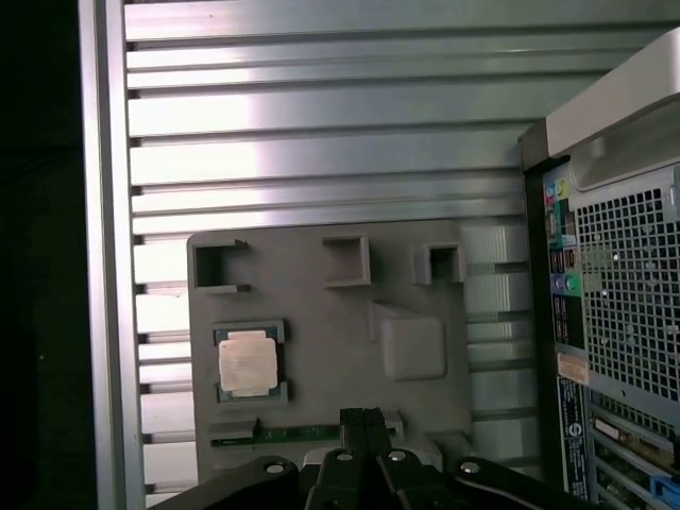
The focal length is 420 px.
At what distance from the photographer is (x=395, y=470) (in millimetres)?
104

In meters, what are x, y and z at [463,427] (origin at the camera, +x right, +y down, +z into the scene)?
(0.100, 0.134, 0.335)

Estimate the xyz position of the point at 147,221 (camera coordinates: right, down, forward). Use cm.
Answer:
(-15.4, -3.1, 34.0)

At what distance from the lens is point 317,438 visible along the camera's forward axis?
0.32 meters

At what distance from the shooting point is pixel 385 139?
0.35 metres

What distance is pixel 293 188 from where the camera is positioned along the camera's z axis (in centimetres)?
34.3

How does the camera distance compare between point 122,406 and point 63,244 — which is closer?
point 122,406

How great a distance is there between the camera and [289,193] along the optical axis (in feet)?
1.13

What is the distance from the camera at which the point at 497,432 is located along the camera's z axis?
340mm

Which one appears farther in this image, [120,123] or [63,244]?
[63,244]

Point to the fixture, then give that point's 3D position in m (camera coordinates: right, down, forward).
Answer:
[320,320], at (-0.014, 0.048, 0.333)

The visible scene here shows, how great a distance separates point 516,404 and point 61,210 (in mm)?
1260

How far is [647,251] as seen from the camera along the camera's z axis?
0.745 feet

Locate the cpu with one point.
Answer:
[250, 362]

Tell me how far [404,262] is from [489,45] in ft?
0.65

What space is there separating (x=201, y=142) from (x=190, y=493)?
0.988 ft

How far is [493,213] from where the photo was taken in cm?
34.7

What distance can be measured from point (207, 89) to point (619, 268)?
32.5 cm
